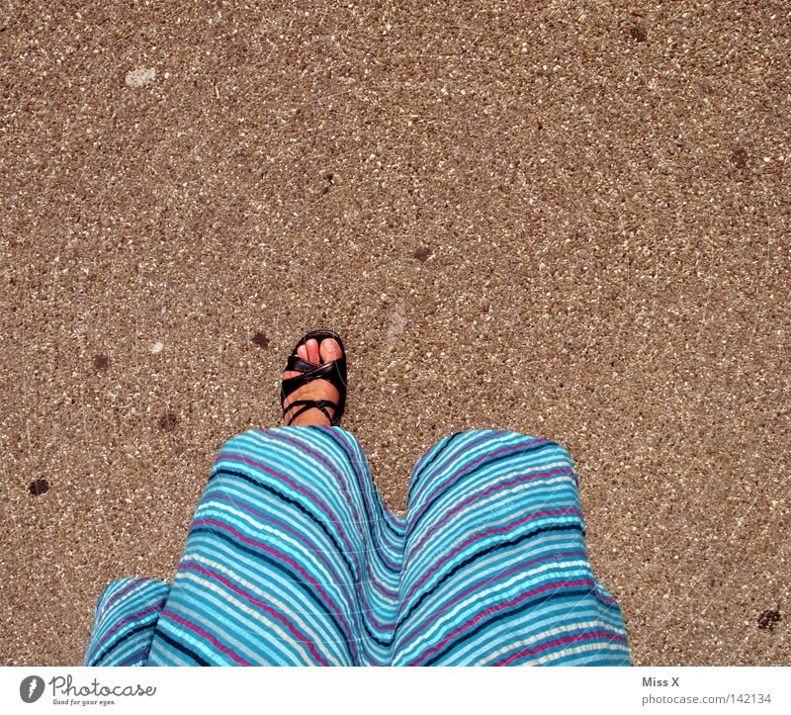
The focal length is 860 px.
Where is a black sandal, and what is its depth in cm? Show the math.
Location: (315, 374)
Edges: (290, 425), (325, 330)
Size in pixels = √((325 − 290)² + (425 − 330)²) = 101 px
Physical size ≈ 13.7 cm
Depth = focal length × physical size / size in pixels = 860 × 13.7 / 101 = 116.7 cm
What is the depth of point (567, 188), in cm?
117.5
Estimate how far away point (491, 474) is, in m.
0.890
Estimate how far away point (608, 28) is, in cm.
118.6
